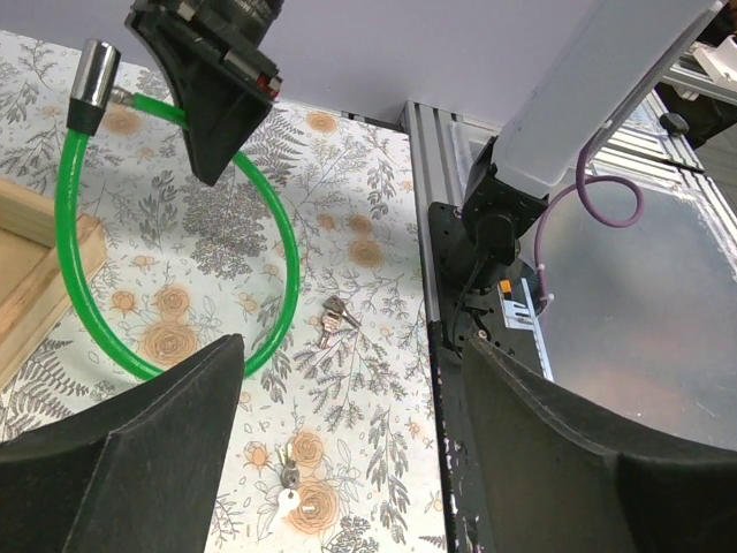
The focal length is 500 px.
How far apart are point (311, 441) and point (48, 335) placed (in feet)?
0.726

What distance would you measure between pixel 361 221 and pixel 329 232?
0.044 m

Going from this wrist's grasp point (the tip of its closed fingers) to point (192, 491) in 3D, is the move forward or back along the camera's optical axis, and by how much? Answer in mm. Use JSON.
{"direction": "back", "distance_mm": 44}

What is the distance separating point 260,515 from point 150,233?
272mm

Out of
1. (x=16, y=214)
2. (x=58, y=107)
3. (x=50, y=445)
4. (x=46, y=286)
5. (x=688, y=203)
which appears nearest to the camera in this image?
(x=50, y=445)

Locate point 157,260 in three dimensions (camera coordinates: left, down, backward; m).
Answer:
(0.193, -0.014, -0.447)

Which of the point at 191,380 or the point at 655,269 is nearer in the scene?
the point at 191,380

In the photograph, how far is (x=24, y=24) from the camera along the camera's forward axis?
58.3 centimetres

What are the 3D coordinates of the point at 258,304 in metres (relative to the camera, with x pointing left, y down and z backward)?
(0.101, 0.026, -0.454)

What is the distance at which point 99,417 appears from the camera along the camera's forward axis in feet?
0.277

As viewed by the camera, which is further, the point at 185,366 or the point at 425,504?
the point at 425,504

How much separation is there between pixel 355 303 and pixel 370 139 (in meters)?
0.267

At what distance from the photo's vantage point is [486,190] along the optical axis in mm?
437

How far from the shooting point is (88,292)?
12.91 inches

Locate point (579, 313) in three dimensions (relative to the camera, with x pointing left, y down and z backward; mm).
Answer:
(-245, 43, -577)

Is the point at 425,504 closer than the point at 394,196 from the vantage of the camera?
Yes

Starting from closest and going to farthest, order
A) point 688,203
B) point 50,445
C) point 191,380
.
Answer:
point 50,445 < point 191,380 < point 688,203

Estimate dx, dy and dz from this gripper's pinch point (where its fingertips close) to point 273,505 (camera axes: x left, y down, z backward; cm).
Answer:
(6.5, 14.7, -20.8)

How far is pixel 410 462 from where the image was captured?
0.409 meters

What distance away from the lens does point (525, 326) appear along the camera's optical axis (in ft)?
1.761

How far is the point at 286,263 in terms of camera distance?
49.1cm

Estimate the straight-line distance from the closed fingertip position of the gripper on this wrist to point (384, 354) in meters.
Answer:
0.321

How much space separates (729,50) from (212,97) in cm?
136.4

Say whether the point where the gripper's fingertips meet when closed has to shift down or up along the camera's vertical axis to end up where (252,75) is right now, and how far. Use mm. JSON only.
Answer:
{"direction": "up", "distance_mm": 159}

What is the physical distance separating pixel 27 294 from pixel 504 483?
35.5 cm

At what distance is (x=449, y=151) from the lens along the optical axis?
69.1 cm

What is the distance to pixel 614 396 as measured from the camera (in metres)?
0.517
